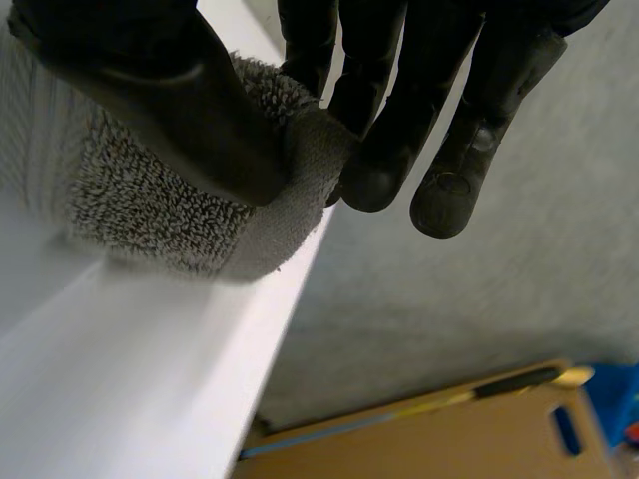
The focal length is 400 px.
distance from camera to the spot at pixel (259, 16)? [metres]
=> roughly 0.59 m
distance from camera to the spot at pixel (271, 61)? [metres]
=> roughly 0.59 m
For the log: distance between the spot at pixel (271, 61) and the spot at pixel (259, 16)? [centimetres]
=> roughly 7 cm
